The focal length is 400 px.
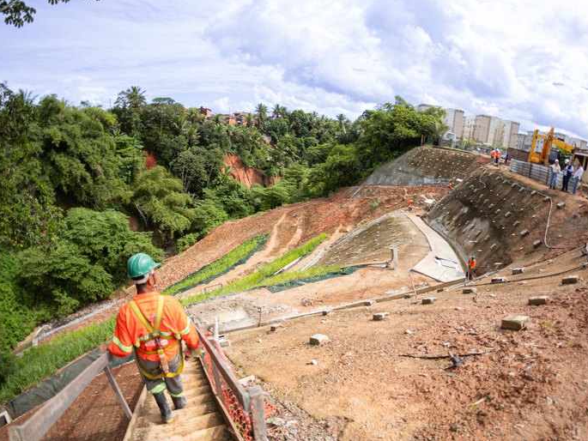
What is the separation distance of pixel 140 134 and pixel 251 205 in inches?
569

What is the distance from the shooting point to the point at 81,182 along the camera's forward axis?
95.9 feet

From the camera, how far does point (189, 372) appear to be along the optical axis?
493 centimetres

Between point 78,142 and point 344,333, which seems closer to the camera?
point 344,333

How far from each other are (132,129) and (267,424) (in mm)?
45123

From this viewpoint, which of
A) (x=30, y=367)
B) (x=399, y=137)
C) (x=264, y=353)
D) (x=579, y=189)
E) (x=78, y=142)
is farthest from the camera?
(x=399, y=137)

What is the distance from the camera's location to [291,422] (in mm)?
4619

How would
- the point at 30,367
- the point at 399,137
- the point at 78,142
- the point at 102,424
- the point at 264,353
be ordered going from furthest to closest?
the point at 399,137 > the point at 78,142 > the point at 30,367 > the point at 264,353 > the point at 102,424

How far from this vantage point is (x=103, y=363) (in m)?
3.40

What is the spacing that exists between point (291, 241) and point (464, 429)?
22.0 metres

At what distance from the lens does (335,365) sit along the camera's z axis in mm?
6157

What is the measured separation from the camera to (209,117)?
52778mm

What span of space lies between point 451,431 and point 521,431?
67cm

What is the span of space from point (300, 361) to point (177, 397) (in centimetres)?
294

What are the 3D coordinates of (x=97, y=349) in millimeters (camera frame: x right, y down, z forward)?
(-5017, 3299, 10299)

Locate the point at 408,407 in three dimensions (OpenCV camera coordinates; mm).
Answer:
(1361, 2221, 4730)

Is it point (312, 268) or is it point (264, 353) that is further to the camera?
point (312, 268)

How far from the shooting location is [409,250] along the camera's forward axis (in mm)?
16087

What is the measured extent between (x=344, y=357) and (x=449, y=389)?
187 centimetres

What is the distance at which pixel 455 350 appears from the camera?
19.2 ft

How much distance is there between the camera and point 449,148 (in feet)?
106

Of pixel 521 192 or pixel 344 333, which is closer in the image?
pixel 344 333

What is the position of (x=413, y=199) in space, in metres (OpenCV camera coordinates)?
(7.75, -1.37, 25.77)
